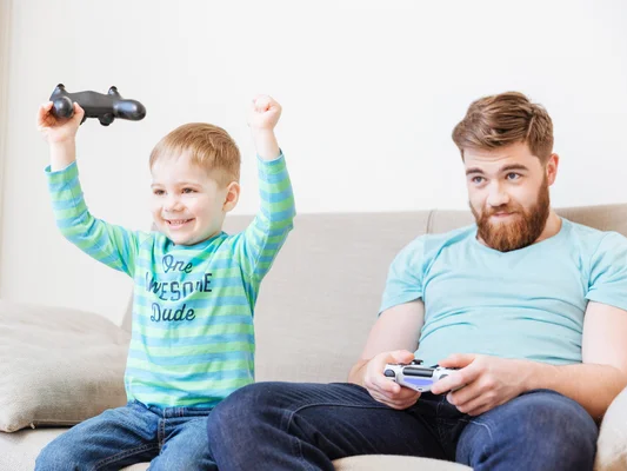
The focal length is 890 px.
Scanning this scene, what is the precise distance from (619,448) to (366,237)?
0.99 m

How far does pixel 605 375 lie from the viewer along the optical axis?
1.48 m

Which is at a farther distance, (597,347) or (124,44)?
(124,44)

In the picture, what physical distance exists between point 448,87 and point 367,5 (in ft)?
1.24

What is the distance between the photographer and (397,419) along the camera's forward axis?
1.52 m

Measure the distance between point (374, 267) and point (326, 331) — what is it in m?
0.19

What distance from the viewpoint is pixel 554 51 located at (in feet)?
7.18

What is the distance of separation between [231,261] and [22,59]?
2.26 metres

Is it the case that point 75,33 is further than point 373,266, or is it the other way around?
point 75,33

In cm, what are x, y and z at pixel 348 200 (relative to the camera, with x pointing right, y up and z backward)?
(10, 10, -254)

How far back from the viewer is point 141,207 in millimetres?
3132

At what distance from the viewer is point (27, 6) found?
11.5ft

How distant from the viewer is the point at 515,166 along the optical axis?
1751mm

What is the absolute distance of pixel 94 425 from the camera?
1537mm

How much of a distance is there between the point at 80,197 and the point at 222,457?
24.2 inches

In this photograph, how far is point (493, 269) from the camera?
5.76ft

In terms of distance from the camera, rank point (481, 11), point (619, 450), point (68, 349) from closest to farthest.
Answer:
point (619, 450)
point (68, 349)
point (481, 11)

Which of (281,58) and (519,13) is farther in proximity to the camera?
(281,58)

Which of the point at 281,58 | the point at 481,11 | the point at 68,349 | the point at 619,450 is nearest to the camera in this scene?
the point at 619,450

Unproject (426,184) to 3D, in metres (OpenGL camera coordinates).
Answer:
(0.30, 0.14, -2.38)

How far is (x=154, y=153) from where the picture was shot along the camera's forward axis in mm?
1665

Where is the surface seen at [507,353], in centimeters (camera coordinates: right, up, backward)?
(35, -21, -159)

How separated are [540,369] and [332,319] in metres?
0.72
